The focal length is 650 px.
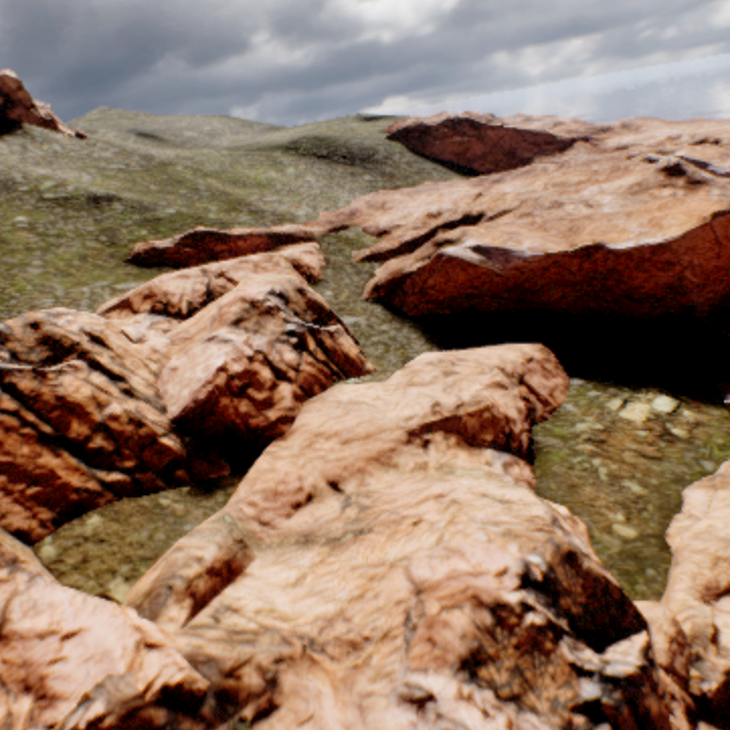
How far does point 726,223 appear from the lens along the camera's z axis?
49.4 metres

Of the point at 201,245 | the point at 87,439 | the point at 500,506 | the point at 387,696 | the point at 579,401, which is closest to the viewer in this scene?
the point at 387,696

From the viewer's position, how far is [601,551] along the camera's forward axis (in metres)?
32.5

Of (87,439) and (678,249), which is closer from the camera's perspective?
(87,439)

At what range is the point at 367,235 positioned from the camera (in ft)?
214

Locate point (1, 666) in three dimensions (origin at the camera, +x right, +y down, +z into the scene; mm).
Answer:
(-13497, 11067, 23397)

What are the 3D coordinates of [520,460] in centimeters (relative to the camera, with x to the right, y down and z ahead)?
(831, 506, 3659)

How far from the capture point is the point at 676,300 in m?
51.8

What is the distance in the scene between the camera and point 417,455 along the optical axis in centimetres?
3468

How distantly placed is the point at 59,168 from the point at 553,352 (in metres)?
58.4

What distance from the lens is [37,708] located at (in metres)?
21.9

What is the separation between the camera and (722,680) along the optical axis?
2518 centimetres

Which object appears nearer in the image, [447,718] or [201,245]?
[447,718]

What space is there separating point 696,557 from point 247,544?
64.4ft

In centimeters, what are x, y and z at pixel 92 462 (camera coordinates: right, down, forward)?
(-1372, 478, 3150)

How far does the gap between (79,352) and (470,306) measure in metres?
30.8

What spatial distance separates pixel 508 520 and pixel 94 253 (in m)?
46.6

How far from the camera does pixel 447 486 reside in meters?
27.6

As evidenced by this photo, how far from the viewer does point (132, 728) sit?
824 inches

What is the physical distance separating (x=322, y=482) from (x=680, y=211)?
37.1m

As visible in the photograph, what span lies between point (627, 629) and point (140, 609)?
58.7ft

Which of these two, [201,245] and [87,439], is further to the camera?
[201,245]

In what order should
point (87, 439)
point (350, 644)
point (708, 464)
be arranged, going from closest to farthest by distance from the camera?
point (350, 644) < point (87, 439) < point (708, 464)
